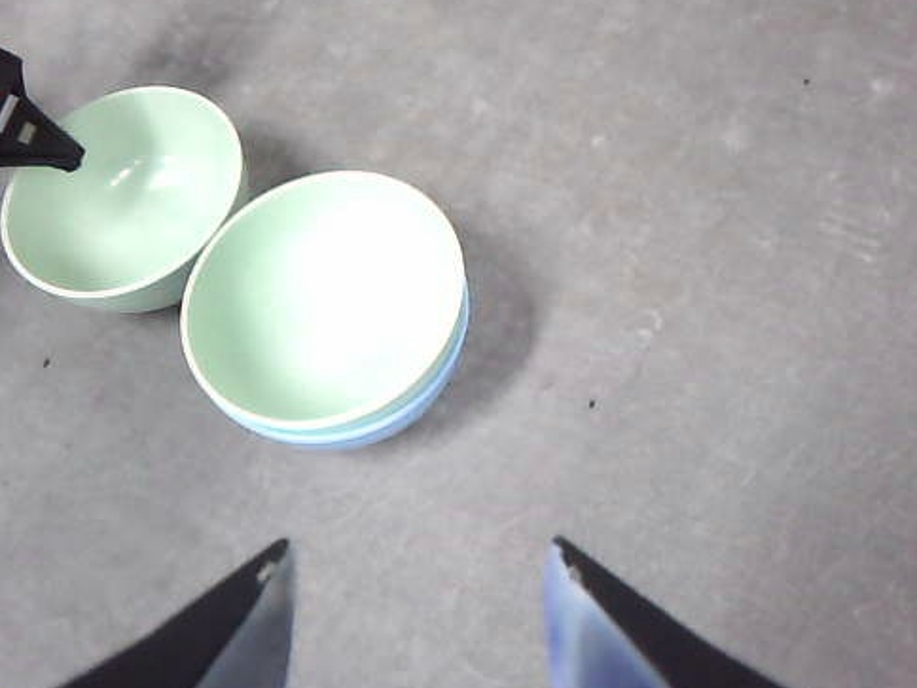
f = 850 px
Determine the axial distance between the fingertips and the top green bowl at (107, 235). (Unit: mm) Leave out the unit.
Answer: 383
Left of the end effector or right of it, where's the top green bowl at (107, 235)?
Answer: left
